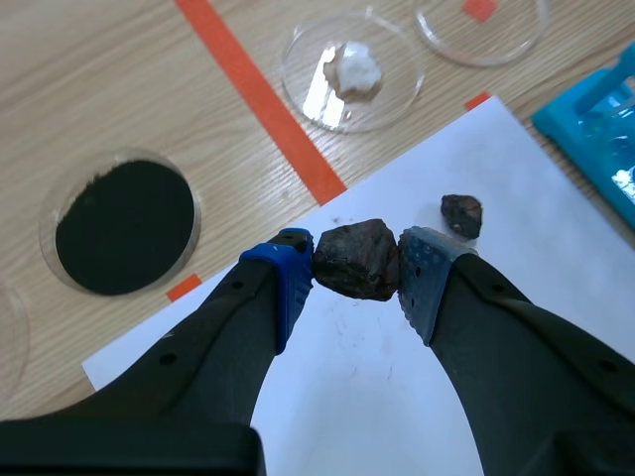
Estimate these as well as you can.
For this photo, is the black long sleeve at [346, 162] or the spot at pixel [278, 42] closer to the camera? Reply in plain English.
The camera can't see the black long sleeve from here.
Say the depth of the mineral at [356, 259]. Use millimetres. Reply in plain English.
Roughly 121 mm.
